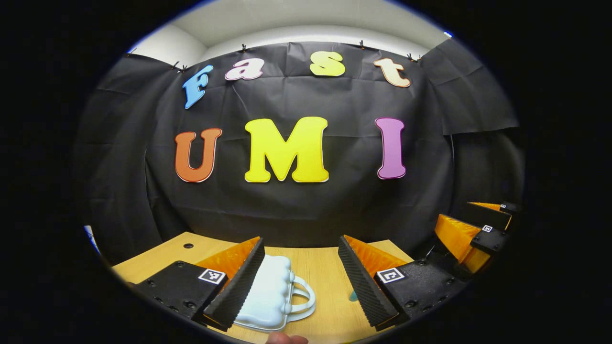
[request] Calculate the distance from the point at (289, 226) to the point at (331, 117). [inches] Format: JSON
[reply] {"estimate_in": 21.1}
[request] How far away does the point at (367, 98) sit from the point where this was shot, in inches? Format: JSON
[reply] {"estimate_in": 22.9}
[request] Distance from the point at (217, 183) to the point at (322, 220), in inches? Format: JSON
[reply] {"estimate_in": 19.1}
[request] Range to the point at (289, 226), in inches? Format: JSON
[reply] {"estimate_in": 23.0}
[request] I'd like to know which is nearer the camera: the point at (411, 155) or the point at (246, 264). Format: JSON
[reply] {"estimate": "point at (246, 264)"}
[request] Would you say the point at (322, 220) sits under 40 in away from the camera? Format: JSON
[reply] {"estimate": true}
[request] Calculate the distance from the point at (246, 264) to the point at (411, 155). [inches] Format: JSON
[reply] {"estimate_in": 29.1}
